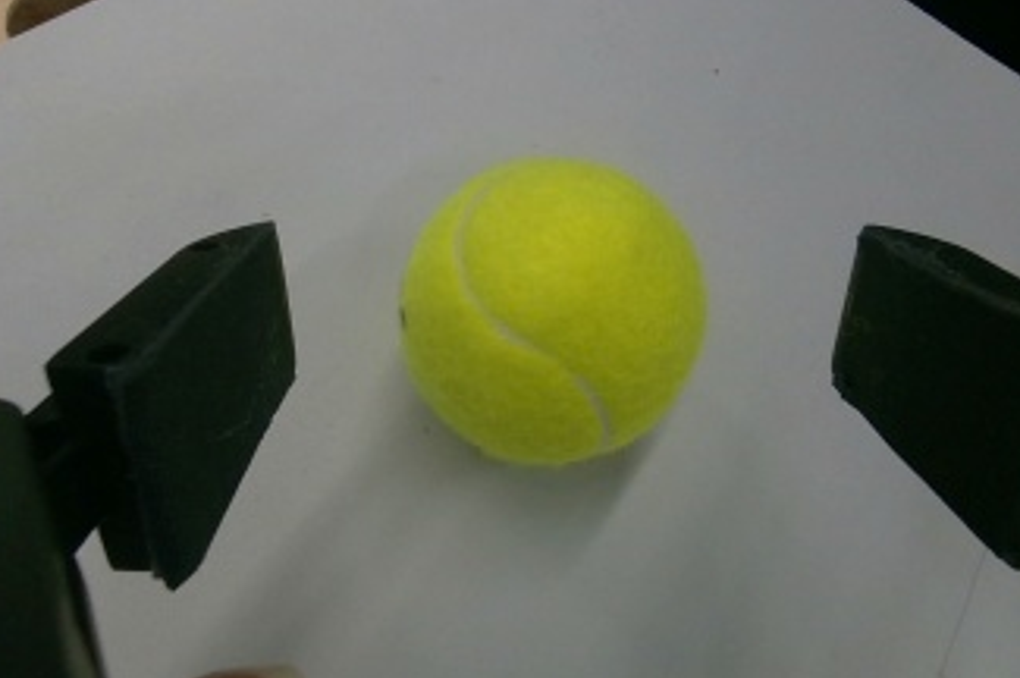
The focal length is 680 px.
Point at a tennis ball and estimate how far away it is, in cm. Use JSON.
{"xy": [557, 287], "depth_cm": 12.3}
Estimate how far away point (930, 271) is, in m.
0.08
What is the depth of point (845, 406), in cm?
19.8
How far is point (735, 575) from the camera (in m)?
0.17
